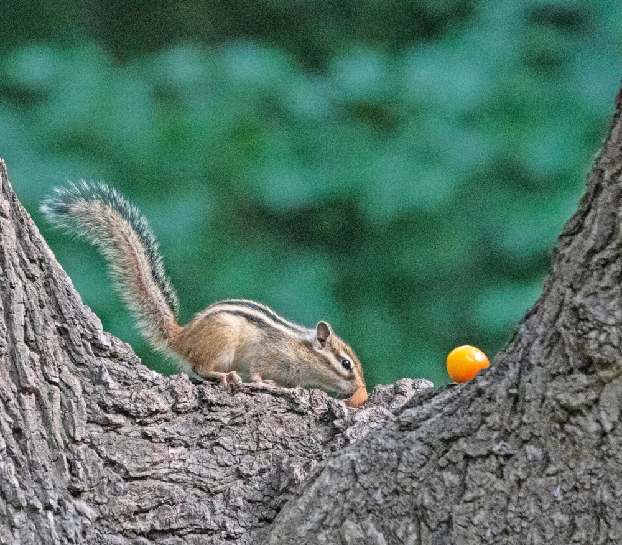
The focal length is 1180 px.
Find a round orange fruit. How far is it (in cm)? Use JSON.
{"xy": [466, 363], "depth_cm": 54.5}
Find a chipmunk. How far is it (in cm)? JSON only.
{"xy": [210, 328], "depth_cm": 66.9}
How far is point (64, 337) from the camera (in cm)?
51.3
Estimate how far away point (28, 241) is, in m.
0.508
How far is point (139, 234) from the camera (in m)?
0.671
